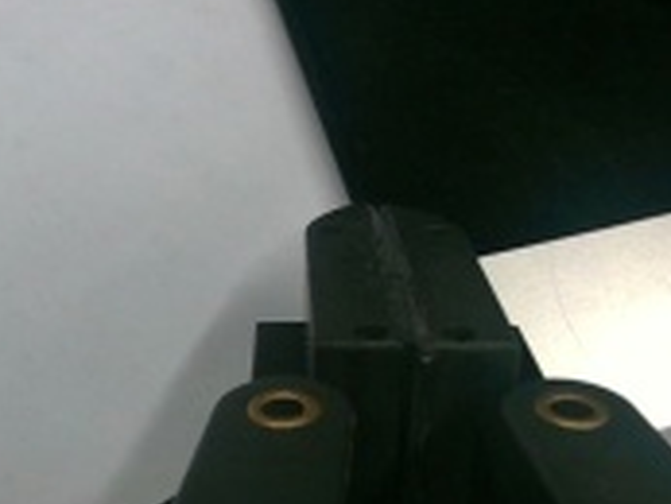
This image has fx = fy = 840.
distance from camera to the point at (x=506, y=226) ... 11.0 centimeters
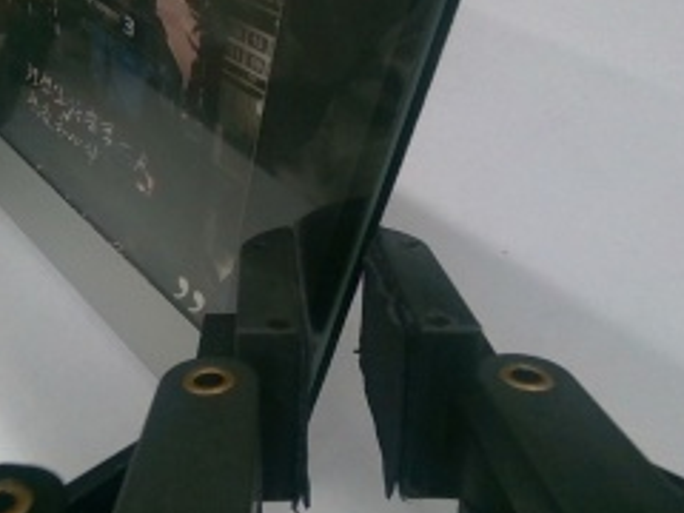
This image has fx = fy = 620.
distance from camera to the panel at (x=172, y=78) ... 9.9 centimeters
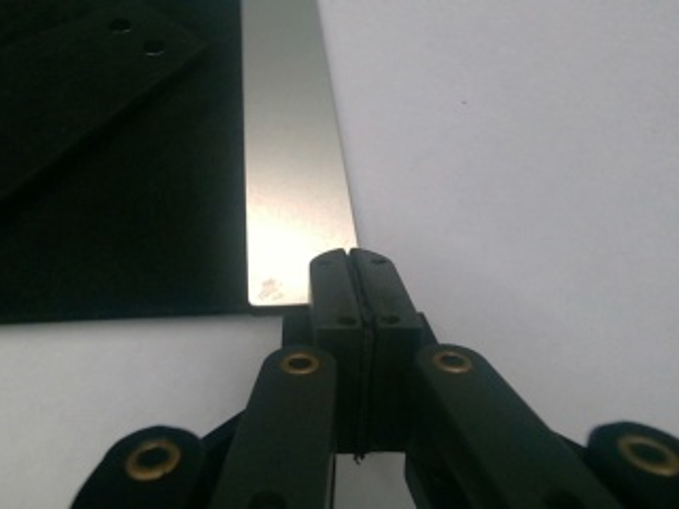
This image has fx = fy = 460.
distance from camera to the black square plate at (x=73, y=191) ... 10.2 centimeters
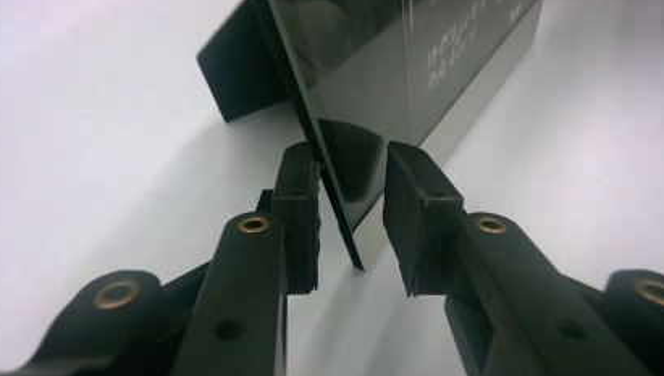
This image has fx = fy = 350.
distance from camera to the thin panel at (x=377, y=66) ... 9.0 centimeters
